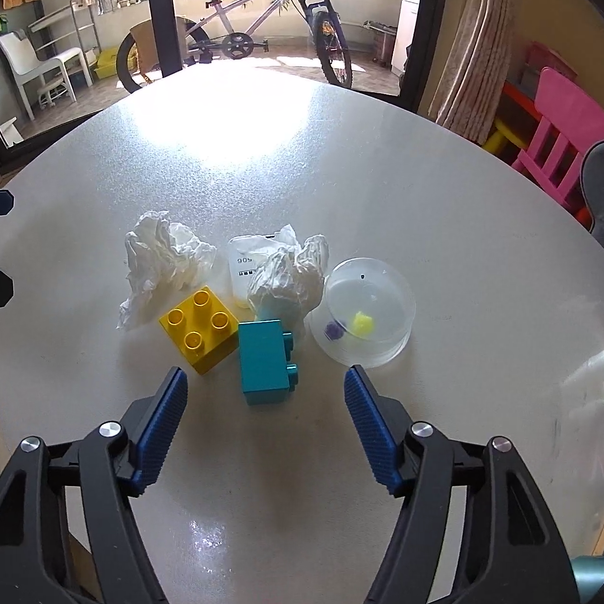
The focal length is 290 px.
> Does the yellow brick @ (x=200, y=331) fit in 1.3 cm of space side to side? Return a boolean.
False
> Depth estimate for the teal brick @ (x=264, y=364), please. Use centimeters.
11.8 cm
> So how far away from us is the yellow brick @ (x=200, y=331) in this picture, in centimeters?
13.8 cm
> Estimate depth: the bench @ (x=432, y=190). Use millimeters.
221 mm
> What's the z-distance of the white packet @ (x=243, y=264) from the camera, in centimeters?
17.1 cm
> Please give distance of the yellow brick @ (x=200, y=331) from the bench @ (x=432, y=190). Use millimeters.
229 mm
